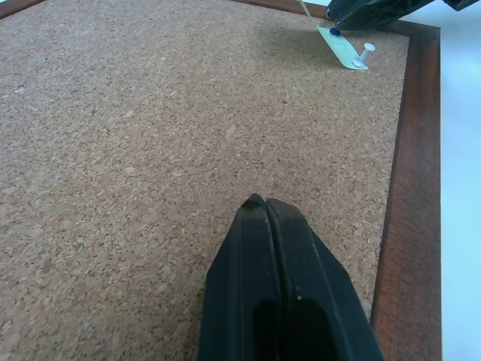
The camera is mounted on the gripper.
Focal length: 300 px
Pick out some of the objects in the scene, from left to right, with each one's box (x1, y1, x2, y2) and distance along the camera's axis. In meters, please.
cork board: [0, 0, 408, 361]; 0.128 m
light green paper: [316, 26, 368, 70]; 0.180 m
white push pin: [352, 43, 376, 69]; 0.170 m

